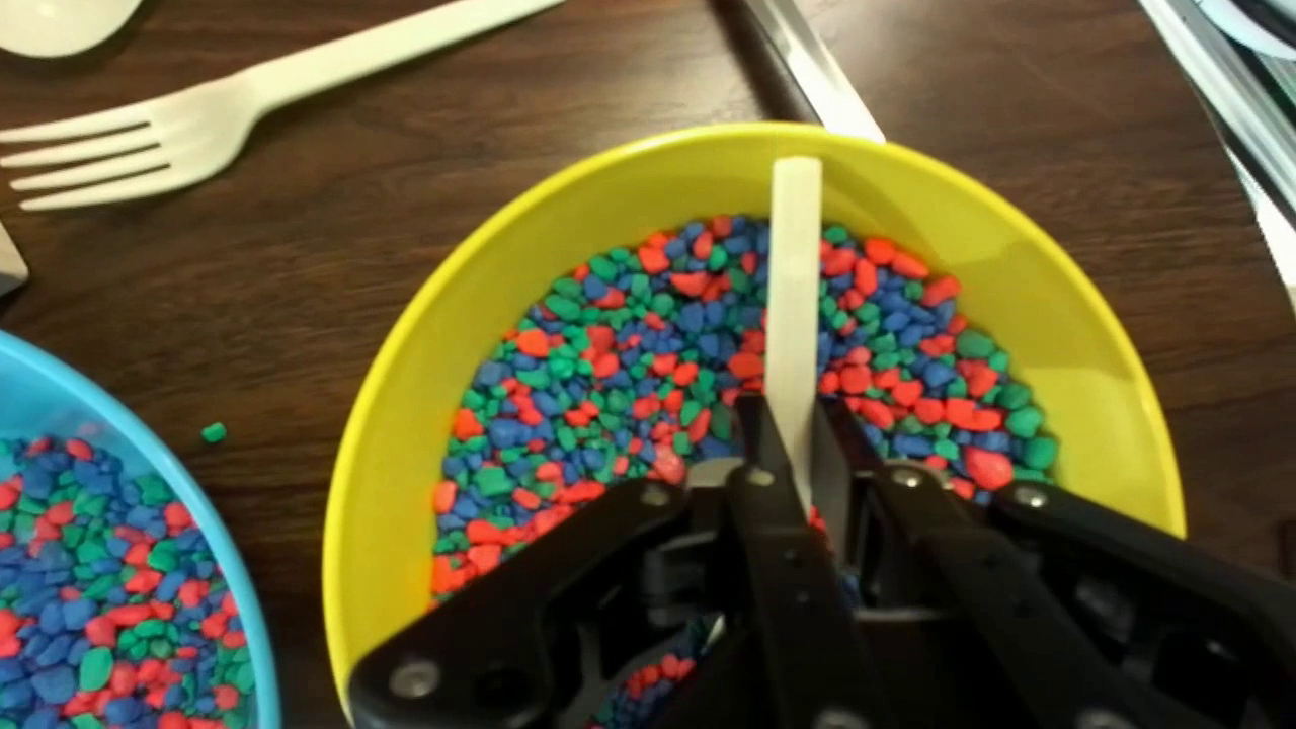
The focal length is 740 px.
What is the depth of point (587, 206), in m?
0.158
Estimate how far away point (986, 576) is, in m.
0.094
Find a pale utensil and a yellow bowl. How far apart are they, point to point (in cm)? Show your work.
Pale utensil: at (794, 284), depth ~ 16.2 cm
Yellow bowl: at (1095, 405), depth ~ 16.4 cm
Difference in the image plane ~ 7.2 cm
Depth difference = 16.4 - 16.2 = 0.2 cm
Total distance = sqrt(difference in the image plane**2 + depth difference**2) = sqrt(7.2**2 + 0.2**2) = 7.2 cm
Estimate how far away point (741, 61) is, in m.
0.221
